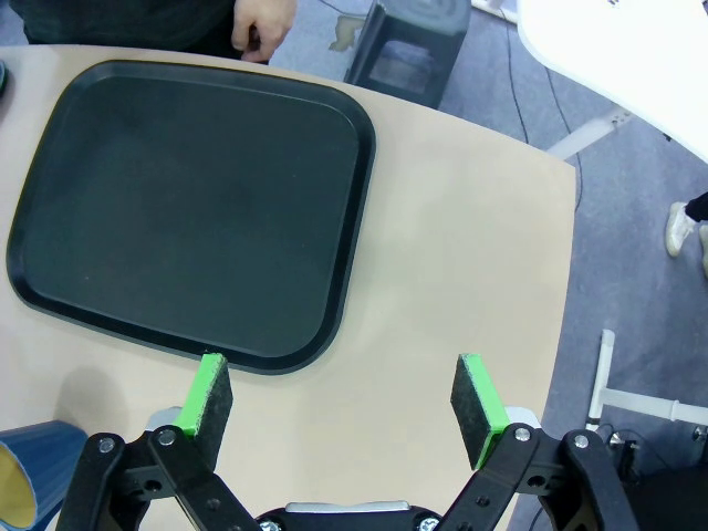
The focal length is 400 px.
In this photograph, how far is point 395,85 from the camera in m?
1.184

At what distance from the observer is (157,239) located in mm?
328

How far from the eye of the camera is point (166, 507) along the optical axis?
0.304 meters

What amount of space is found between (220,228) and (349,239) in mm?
114

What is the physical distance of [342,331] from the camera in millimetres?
348

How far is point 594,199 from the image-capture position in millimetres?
1367

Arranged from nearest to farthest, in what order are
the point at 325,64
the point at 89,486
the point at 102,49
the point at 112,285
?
1. the point at 89,486
2. the point at 112,285
3. the point at 102,49
4. the point at 325,64

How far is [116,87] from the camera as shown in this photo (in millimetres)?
335

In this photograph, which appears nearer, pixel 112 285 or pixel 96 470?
pixel 96 470

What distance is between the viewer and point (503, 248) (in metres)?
0.378

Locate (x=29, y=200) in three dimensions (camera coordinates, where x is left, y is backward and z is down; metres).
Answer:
(0.333, -0.305, -0.075)

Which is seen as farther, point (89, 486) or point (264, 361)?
point (264, 361)

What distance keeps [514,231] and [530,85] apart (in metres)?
1.376

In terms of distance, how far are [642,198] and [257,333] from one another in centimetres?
176.9

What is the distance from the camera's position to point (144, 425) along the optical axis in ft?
1.012

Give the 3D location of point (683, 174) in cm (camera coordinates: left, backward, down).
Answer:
(-166.5, -148.7, -50.7)

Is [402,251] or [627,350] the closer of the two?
[402,251]

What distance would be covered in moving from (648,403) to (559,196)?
3.661ft

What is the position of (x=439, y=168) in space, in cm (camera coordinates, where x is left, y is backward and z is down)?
(-8.3, -37.8, -10.4)

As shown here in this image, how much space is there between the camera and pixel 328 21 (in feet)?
4.272

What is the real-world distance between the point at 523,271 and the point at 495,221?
0.191 ft

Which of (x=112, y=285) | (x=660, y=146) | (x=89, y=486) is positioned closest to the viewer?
(x=89, y=486)

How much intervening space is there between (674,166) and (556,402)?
4.388 ft
